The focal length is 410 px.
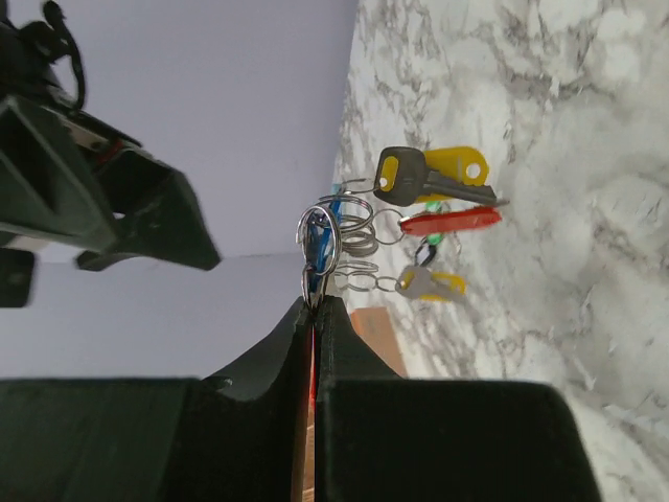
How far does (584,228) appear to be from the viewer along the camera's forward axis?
0.22 m

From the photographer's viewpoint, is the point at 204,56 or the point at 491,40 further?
the point at 204,56

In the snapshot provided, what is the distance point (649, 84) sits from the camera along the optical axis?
17.9 centimetres

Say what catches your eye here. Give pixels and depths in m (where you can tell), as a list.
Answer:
- yellow-headed key (418, 173): 0.169 m
- red tag (450, 220)

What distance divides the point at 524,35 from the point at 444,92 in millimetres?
108

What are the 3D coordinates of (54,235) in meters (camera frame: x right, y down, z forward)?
(-0.128, -0.009, 0.183)

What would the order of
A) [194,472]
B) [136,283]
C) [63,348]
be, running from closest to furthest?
[194,472] → [63,348] → [136,283]

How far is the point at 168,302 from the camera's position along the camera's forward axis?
88.8cm

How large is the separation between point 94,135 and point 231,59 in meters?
0.53

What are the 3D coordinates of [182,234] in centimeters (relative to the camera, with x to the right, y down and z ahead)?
(-9.9, -1.4, 26.0)

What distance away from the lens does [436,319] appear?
0.39m

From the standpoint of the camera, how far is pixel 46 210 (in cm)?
18.5

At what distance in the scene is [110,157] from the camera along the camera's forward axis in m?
0.24

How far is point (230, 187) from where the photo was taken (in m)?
0.87

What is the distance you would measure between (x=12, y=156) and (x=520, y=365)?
0.31 metres

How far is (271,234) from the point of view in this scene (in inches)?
38.96

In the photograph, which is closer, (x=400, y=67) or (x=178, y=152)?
(x=400, y=67)

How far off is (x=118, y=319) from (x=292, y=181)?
0.46m
